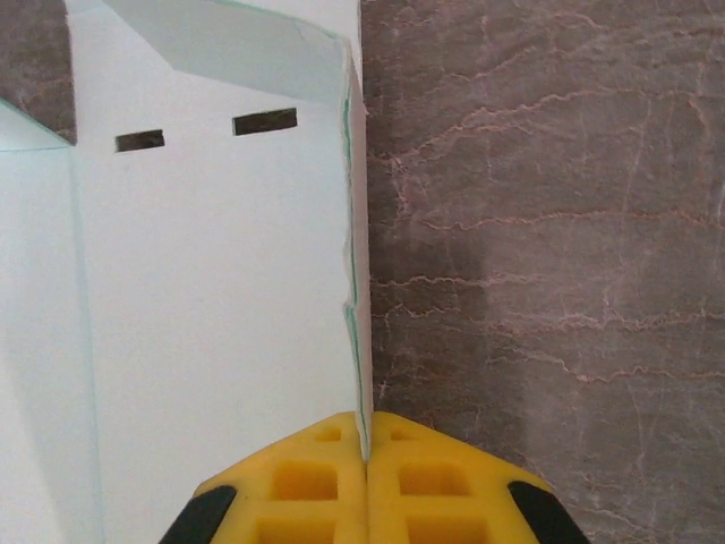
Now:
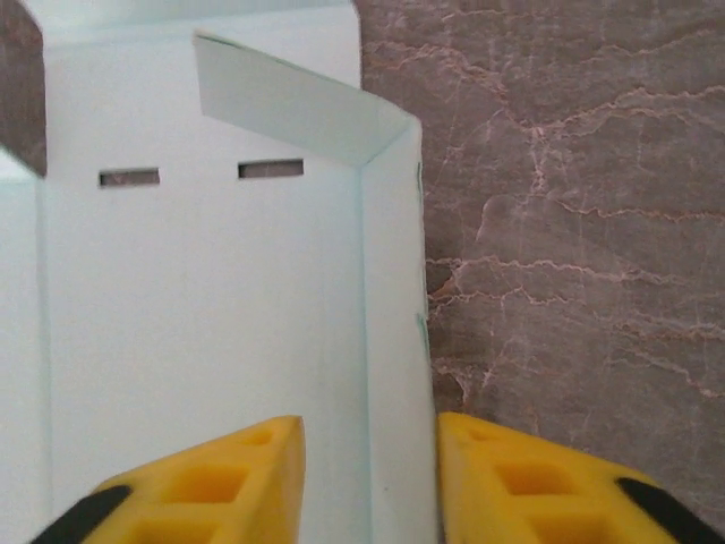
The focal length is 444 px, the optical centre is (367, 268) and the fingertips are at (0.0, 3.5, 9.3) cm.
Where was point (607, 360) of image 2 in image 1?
[488, 360]
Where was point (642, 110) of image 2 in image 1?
[487, 127]
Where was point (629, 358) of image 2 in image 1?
[507, 355]
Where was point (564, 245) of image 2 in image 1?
[434, 260]
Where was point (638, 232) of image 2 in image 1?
[499, 239]
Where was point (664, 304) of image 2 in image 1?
[532, 301]
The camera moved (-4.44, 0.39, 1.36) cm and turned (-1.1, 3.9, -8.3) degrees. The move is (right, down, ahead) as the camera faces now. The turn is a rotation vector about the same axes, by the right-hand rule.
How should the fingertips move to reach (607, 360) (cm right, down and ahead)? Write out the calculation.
In image 1: (488, 360)
Lens distortion: small
Corrected for the turn = (488, 360) rotated by (1.1, -3.9, 8.3) degrees = (442, 364)
Shift in x = 442 − 607 = -165 px
Pixels from centre = 442 − 367 = 75 px
Depth = (focal length × move right − pixels from centre × move ahead) ÷ shift = (444 × (-4.44) − 75 × 1.36) ÷ (-165) = (-1971.36 − 102) ÷ (-165) = -2073.36 ÷ (-165) = 12.6 cm
Right of the camera = (x − centre x) × depth ÷ focal length = (607 − 367) × 12.6 ÷ 444 = 6.8 cm
Down from the camera = (y − centre y) × depth ÷ focal length = (360 − 268) × 12.6 ÷ 444 = 2.6 cm
From the fingertips = (right, down, depth) − fingertips = (6.8, 2.6, 12.6) − (0.0, 3.5, 9.3) = (6.8, -0.9, 3.3) cm
Between the fingers? no
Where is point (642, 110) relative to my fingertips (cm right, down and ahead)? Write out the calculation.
In image 1: (487, 127)
Lens distortion: small
Corrected for the turn = (487, 127) rotated by (1.1, -3.9, 8.3) degrees = (475, 137)
Shift in x = 475 − 642 = -167 px
Pixels from centre = 475 − 367 = 108 px
Depth = (focal length × move right − pixels from centre × move ahead) ÷ shift = (444 × (-4.44) − 108 × 1.36) ÷ (-167) = (-1971.36 − 146.88) ÷ (-167) = -2118.24 ÷ (-167) = 12.7 cm
Right of the camera ≈ 8.0 cm
Down from the camera ≈ -4.6 cm
From the fingertips = (right, down, depth) − fingertips = (8.0, -4.6, 12.7) − (0.0, 3.5, 9.3) = (8.0, -8.1, 3.4) cm
Between the fingers? no
